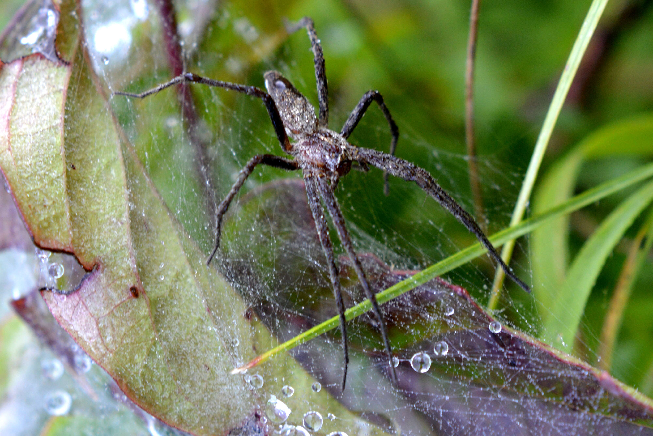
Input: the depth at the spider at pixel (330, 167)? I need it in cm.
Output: 5.4
